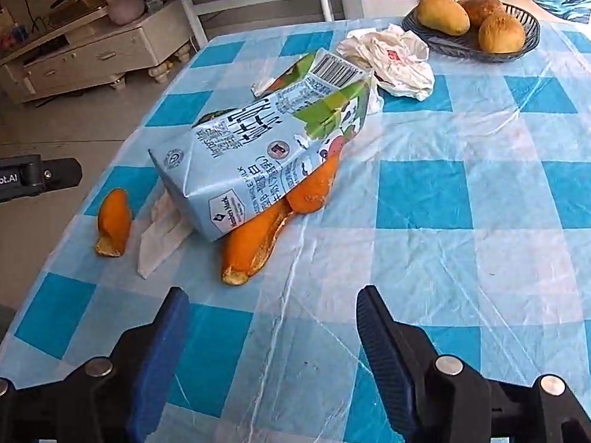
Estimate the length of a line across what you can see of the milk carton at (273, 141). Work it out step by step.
Actual span ≈ 4.9 cm
Opposite edges: (251, 103), (298, 183)
Apparent span = sqrt((298 - 251)^2 + (183 - 103)^2) = 93 px
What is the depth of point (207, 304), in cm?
18.7
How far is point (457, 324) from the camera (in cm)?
14.3
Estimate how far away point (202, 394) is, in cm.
15.1
